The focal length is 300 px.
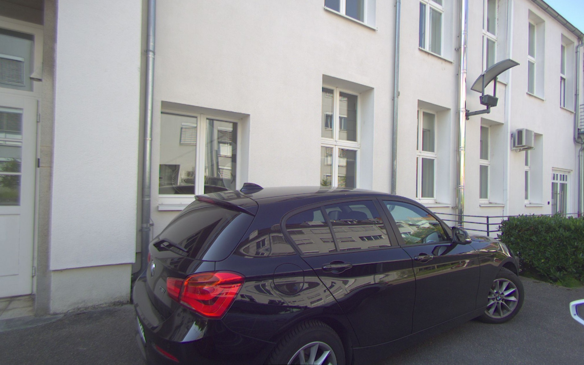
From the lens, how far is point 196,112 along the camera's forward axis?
4800 mm

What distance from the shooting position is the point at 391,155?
6.50 m

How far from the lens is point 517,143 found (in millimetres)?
9203

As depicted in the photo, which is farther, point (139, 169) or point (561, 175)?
point (561, 175)

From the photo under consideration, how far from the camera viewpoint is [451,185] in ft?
25.9

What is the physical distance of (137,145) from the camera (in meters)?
4.02

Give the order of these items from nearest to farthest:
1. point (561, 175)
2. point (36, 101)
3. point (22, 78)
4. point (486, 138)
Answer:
point (36, 101) < point (22, 78) < point (486, 138) < point (561, 175)

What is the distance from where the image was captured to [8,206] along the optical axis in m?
3.55

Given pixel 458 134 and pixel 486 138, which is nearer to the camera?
pixel 458 134

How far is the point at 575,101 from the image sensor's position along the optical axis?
1248cm

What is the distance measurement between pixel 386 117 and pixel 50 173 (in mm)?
5829

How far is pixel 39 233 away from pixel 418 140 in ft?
25.1

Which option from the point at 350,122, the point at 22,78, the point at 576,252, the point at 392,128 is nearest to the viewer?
the point at 22,78

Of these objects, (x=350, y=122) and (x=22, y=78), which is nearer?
(x=22, y=78)

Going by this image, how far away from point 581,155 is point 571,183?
1141 mm

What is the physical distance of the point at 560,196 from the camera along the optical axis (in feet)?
40.6

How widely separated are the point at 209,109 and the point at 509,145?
30.7ft

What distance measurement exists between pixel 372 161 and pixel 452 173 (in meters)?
2.94

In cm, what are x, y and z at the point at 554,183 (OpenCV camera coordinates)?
(1111, -5, 1278)

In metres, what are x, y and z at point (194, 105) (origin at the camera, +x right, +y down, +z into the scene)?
(-1.49, -1.14, 4.48)

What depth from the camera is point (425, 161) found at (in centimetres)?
839

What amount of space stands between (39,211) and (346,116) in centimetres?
624

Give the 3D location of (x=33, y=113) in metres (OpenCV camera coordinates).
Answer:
(-2.73, -0.71, 3.14)
